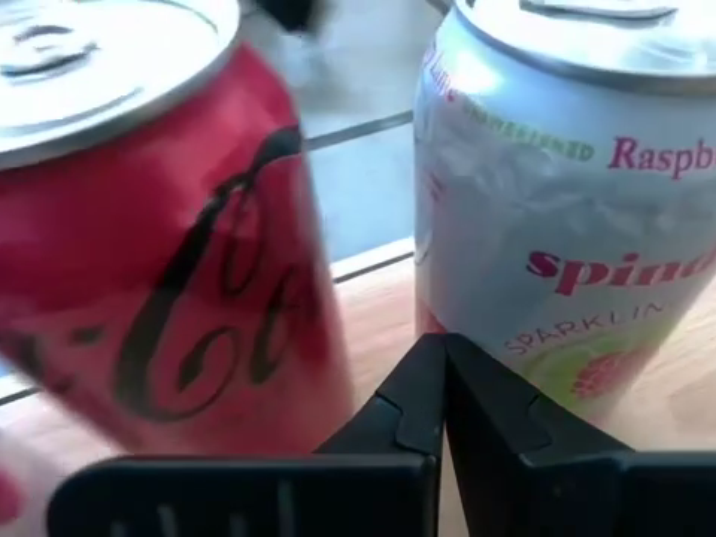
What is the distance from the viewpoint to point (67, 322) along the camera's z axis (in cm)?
6.8

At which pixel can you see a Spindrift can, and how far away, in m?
[621, 224], 0.072 m

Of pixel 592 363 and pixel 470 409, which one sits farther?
pixel 592 363

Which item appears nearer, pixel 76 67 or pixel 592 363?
pixel 76 67

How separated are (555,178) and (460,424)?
45 mm

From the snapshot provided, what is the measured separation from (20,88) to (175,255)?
0.087ft

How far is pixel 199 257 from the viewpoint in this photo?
0.226ft

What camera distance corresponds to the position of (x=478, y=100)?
7.9 centimetres

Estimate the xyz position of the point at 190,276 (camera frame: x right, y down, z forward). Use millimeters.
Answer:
(-23, 1, 70)

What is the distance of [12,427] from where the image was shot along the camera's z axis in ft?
0.545

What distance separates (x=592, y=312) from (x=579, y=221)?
0.024 meters

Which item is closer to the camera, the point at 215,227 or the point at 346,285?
the point at 215,227

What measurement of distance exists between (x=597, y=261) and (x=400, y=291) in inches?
4.43

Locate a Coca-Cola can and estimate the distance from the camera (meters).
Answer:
[115, 255], 0.064 meters

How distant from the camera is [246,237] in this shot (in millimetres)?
73

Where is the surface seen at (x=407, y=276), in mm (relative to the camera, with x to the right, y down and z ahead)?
(20, 3, 192)

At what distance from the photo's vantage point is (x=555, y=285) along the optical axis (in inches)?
3.38

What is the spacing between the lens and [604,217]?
0.071m

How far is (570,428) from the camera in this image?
0.200 feet
